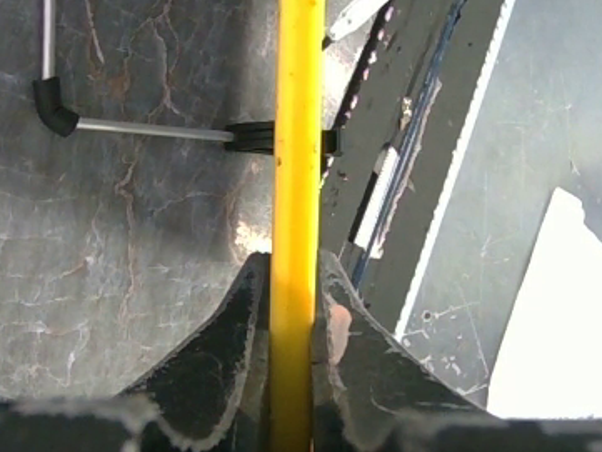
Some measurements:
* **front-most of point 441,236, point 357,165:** point 357,165
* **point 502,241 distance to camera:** 23.1 inches
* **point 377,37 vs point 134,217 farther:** point 377,37
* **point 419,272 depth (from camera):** 19.9 inches
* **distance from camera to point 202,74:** 13.8 inches
